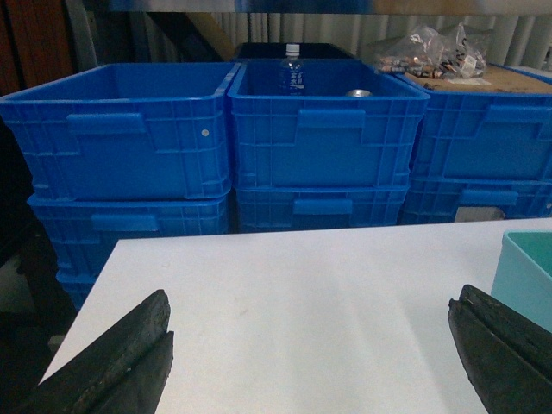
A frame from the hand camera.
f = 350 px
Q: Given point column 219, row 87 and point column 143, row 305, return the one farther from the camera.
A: point column 219, row 87
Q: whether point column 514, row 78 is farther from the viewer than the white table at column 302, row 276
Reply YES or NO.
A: YES
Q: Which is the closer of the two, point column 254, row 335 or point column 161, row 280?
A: point column 254, row 335
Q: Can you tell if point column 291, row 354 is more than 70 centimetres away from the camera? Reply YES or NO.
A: NO
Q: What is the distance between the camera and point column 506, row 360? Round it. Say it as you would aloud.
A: eight centimetres
